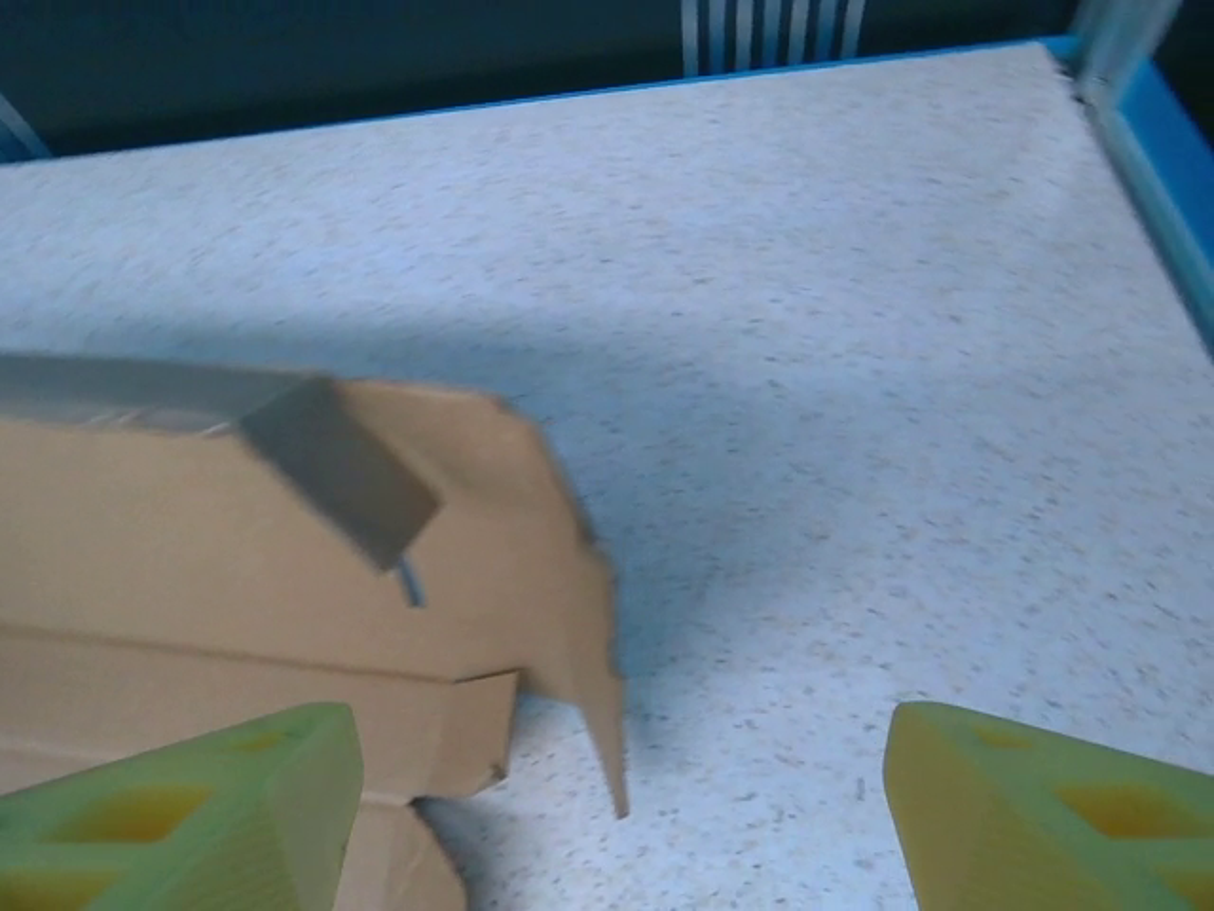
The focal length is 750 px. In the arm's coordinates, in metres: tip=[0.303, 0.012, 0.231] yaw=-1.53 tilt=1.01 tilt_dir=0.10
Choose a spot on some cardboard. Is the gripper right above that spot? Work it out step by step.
Cardboard: at (234, 545)
Spot straight below the gripper: (679, 855)
Offset right in the image ~ -0.145 m
Offset up in the image ~ 0.091 m
Image right, in the arm's axes = (cos(yaw), sin(yaw)) = (cos(-1.53), sin(-1.53)) = (0.041, -0.999)
Image up, in the arm's axes = (-sin(yaw), cos(yaw)) = (0.999, 0.041)
Move = offset right * image right + offset up * image up = -0.145 * (0.041, -0.999) + 0.091 * (0.999, 0.041) = (0.085, 0.149) m
Target = tip + move = (0.303, 0.012) + (0.085, 0.149) = (0.388, 0.161) m
Length of the move = sqrt(0.085**2 + 0.149**2) = 0.172 m
Lined up (within 0.02 m)? 0.172 >= 0.02, so no
